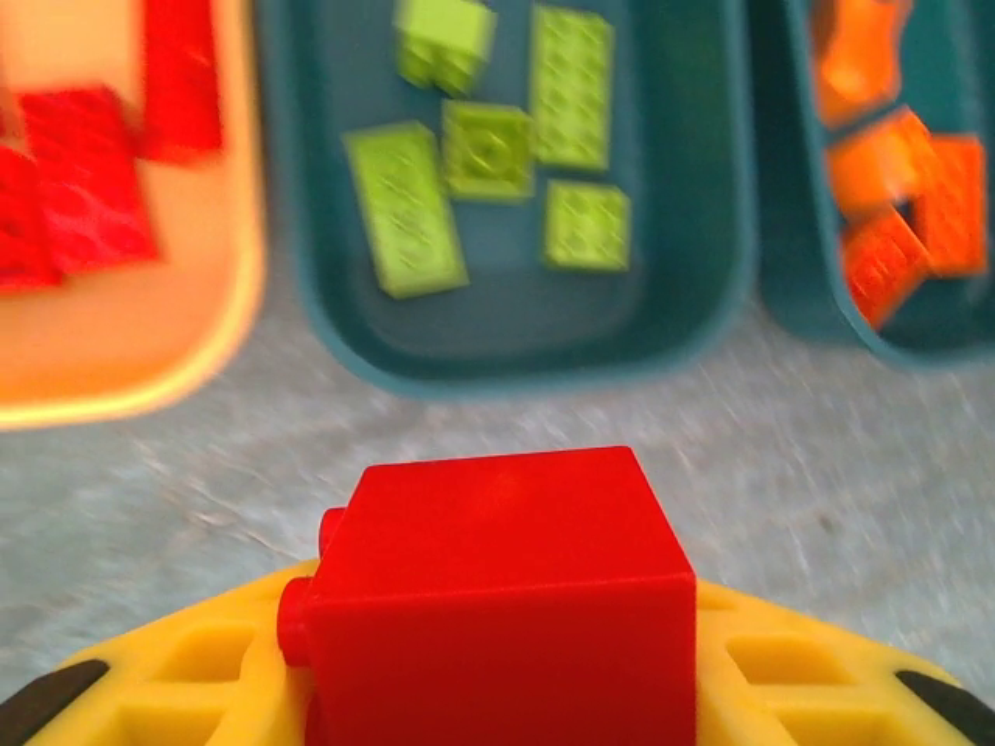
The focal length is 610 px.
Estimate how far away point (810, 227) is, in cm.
23.8
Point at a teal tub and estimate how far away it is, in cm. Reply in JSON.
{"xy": [530, 325], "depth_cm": 27.1}
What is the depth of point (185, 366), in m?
0.185
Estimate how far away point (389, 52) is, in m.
0.256
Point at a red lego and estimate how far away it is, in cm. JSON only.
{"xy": [499, 599], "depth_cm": 5.6}
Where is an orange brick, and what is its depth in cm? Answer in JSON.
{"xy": [949, 210], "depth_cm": 29.6}
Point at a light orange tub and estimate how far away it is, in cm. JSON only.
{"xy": [115, 342], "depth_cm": 23.7}
